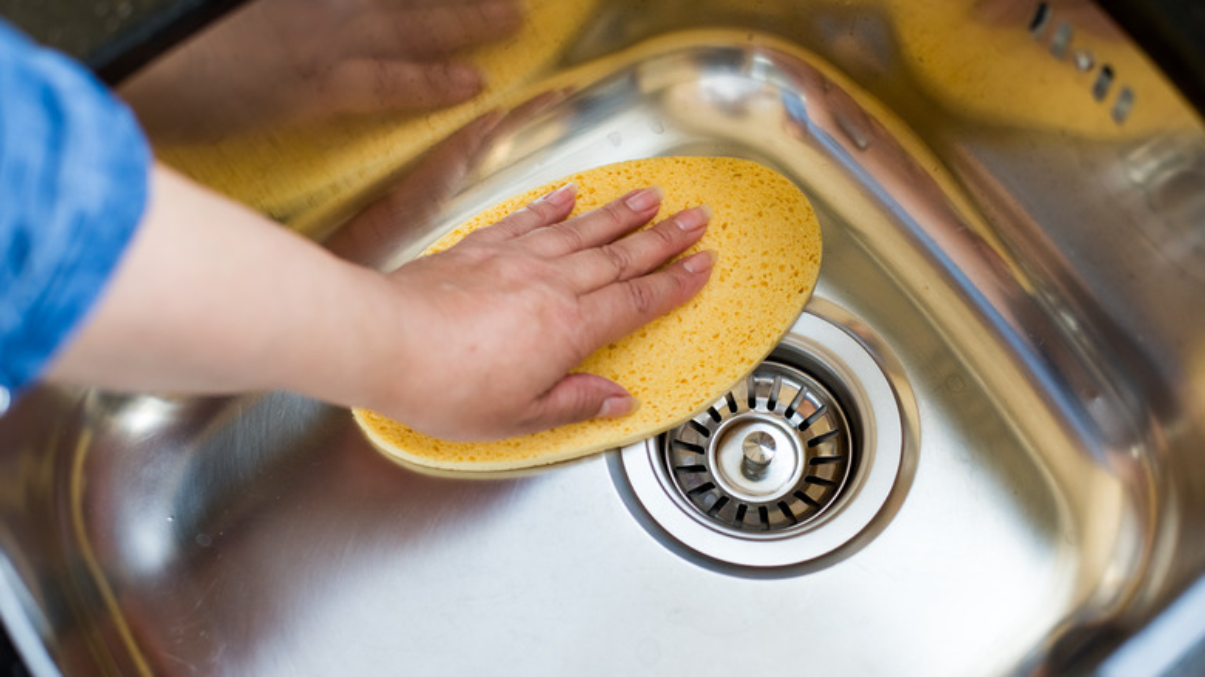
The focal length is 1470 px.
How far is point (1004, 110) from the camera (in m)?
0.52
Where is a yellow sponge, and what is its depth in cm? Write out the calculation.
Location: (677, 339)
Edge pixels: (445, 469), (807, 200)
Size in the image = √((807 − 445)² + (469 − 200)²) = 451 px
True size ≈ 17.2 cm
Depth = focal length × true size / size in the image = 1470 × 17.2 / 451 = 56.1 cm
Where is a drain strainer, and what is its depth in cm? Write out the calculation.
Location: (777, 458)
Edge pixels: (651, 529), (904, 384)
Size in the image = √((904 − 651)² + (529 − 384)²) = 292 px
True size ≈ 11.0 cm
Depth = focal length × true size / size in the image = 1470 × 11.0 / 292 = 55.4 cm
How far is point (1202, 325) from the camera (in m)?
0.49
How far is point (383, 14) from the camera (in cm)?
51.6
